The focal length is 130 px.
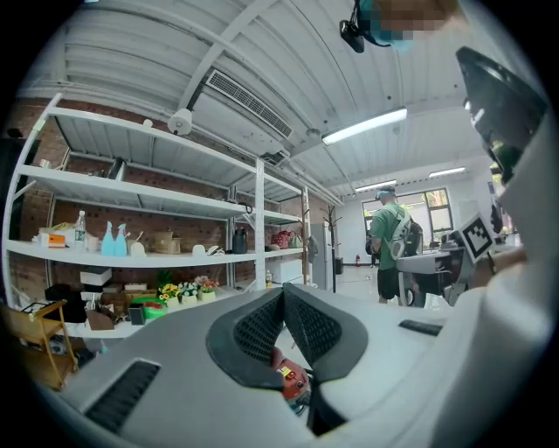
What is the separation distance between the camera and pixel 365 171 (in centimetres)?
315.7

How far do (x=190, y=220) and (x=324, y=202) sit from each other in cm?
419.4

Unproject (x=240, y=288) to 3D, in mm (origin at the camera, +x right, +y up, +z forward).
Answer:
(-509, -808, 1492)

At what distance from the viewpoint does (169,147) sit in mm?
768

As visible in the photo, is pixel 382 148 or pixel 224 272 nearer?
pixel 224 272

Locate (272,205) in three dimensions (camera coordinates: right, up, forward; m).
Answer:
(-0.162, 0.324, 2.371)

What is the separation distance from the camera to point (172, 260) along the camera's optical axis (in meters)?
0.648

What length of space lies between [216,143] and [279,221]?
4.911 feet

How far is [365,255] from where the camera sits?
15.092 ft

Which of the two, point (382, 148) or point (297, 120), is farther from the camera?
point (382, 148)

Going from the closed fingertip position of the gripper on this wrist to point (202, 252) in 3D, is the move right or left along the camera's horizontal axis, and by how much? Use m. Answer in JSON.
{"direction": "left", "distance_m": 0.619}

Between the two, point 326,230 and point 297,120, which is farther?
point 326,230

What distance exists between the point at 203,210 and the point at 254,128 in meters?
1.207

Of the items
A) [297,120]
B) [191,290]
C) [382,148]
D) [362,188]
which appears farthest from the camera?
[362,188]

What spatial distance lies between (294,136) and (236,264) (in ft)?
7.398

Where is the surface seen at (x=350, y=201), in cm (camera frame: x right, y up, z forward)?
(288.1, 89.4, 512.1)

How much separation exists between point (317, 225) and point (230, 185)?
1.860m

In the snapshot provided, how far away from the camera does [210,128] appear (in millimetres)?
1349

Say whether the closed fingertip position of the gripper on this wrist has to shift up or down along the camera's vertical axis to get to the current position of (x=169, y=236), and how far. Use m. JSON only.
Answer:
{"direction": "down", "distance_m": 0.054}

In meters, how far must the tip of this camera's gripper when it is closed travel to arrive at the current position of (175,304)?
1.241

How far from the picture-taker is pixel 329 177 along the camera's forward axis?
3.581m

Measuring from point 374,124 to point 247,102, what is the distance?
1551 millimetres

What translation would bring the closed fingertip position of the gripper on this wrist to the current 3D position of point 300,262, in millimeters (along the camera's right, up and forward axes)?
(250, -502, 1710)

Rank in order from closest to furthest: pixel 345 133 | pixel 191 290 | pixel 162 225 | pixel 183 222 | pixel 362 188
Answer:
pixel 191 290, pixel 162 225, pixel 183 222, pixel 345 133, pixel 362 188

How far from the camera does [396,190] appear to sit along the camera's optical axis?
13.382 feet

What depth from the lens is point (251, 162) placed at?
210.1 cm

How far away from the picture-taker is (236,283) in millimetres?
1576
